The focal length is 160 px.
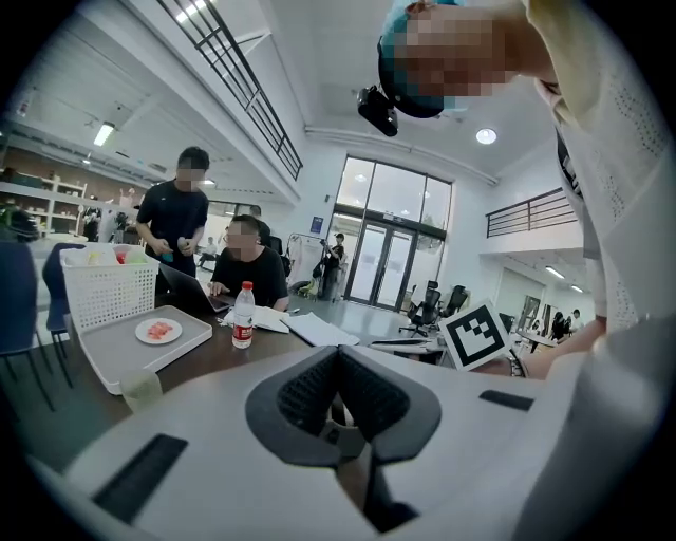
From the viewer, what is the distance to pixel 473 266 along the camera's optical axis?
4.046 m

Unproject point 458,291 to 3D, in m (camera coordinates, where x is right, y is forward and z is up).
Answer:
(2.783, 3.127, -0.526)

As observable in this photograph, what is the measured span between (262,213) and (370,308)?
4.256 m

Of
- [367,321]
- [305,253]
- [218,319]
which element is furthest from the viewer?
[305,253]

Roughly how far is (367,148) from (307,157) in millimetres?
1855

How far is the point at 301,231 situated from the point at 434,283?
356.8 centimetres

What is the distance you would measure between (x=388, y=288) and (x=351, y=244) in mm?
1729

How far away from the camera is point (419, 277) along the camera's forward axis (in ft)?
14.737

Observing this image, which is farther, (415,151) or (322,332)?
(415,151)

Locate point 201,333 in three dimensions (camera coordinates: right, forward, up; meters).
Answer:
(-0.464, 0.423, -0.222)

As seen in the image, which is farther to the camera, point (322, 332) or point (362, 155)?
point (362, 155)

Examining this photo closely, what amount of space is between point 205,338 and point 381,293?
15.151 feet

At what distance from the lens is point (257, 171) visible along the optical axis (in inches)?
103.54

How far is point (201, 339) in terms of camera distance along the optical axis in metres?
0.398

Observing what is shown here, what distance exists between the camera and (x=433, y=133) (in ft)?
10.797

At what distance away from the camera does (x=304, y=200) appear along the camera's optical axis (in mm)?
4405

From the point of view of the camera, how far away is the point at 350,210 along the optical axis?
459.5 cm

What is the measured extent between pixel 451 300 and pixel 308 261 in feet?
12.285

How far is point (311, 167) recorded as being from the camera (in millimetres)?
4358

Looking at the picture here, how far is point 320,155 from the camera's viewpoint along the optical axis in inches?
170.82

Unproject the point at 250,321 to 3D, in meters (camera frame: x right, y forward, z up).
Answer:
(-0.287, 0.477, -0.178)

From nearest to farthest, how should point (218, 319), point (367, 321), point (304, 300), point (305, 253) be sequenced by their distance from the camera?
point (218, 319) < point (367, 321) < point (304, 300) < point (305, 253)

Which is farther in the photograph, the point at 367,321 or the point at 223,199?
the point at 223,199
